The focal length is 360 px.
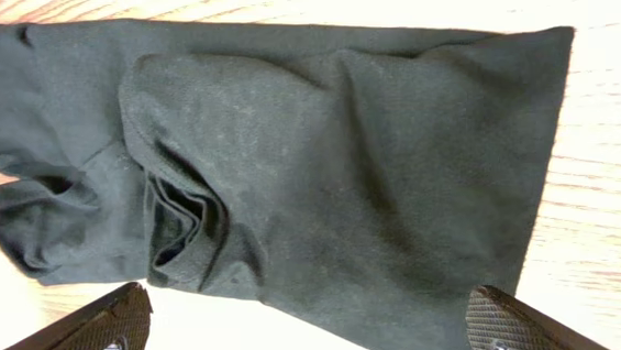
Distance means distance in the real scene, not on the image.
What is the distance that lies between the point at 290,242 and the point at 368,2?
0.135 metres

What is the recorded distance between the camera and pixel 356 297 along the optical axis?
0.680ft

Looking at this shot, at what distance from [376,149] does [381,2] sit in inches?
2.71

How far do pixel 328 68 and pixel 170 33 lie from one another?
0.105m

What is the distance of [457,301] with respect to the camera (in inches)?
7.58

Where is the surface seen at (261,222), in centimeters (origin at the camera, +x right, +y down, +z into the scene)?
(-3.0, 2.9, 21.6)

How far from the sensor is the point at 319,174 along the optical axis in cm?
19.0

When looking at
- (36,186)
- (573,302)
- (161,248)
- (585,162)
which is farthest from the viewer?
(36,186)

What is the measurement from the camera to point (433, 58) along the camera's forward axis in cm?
15.8

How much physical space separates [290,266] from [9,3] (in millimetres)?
279

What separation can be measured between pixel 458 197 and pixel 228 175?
0.416ft

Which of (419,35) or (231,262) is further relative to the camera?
(231,262)

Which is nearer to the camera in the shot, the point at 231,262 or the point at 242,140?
the point at 242,140

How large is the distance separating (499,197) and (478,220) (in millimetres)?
15

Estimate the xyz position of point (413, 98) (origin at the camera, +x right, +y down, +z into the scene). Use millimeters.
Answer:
(48, -36, 167)

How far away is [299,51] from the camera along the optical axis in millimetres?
188

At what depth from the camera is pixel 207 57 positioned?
190mm

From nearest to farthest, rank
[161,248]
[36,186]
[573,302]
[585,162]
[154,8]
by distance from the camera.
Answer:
[585,162], [573,302], [154,8], [161,248], [36,186]

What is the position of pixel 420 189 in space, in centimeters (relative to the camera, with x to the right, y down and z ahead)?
(5.6, 0.8, 18.3)

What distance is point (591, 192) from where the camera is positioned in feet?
0.523

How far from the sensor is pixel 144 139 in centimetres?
20.9

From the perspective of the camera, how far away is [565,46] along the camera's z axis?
5.68 inches

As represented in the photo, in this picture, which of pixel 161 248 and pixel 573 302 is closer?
pixel 573 302
